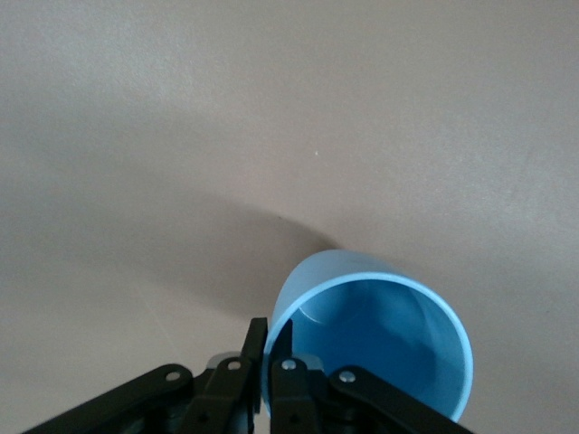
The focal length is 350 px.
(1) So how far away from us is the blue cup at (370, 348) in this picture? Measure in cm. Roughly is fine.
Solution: ~20 centimetres
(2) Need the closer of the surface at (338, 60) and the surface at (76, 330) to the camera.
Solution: the surface at (338, 60)
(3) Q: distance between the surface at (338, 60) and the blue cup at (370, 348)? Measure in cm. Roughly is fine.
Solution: ~17 centimetres
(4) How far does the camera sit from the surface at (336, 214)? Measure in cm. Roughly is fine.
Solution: ~22 centimetres
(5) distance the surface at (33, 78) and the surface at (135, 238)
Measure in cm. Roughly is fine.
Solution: ~12 centimetres
